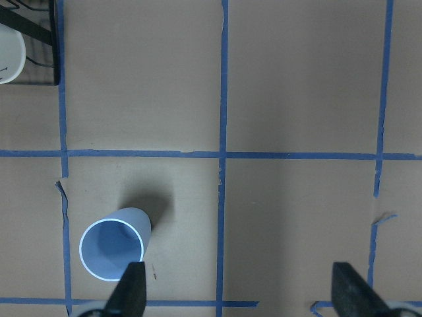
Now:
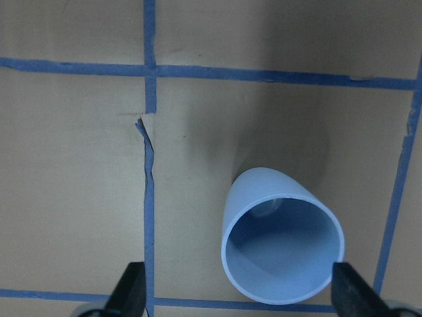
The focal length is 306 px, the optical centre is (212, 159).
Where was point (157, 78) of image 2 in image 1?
[68, 157]
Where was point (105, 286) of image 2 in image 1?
[38, 291]
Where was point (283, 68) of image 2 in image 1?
[140, 148]
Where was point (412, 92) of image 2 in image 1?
[218, 158]
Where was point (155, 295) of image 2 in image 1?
[72, 297]
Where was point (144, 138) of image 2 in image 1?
[61, 192]
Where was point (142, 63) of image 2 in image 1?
[59, 149]
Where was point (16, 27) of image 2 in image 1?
out of view
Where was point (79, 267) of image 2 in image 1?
[21, 279]
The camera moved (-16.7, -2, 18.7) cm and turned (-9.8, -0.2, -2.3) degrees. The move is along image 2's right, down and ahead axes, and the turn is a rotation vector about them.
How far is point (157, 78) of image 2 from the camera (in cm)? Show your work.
Same point in image 1: (68, 157)
Lens distortion: small
Without the rotation = (68, 157) rotated by (9.8, 0.2, 2.3) degrees = (68, 98)
Parallax in x = 68 - 157 = -89 px
Pixels from centre = 68 - 212 = -144 px
Depth = (focal length * move right - pixels from centre * move ahead) / parallax = (306 * (-16.7) - (-144) * 18.7) / (-89) = (-5110.2 - (-2692.8)) / (-89) = -2417.4 / (-89) = 27.2 cm
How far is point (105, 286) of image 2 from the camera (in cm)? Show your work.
Same point in image 1: (38, 291)
Lens distortion: small
Without the rotation = (38, 291) rotated by (9.8, 0.2, 2.3) degrees = (45, 226)
Parallax in x = 45 - 105 = -60 px
Pixels from centre = 45 - 212 = -167 px
Depth = (focal length * move right - pixels from centre * move ahead) / parallax = (306 * (-16.7) - (-167) * 18.7) / (-60) = (-5110.2 - (-3122.9)) / (-60) = -1987.3 / (-60) = 33.1 cm
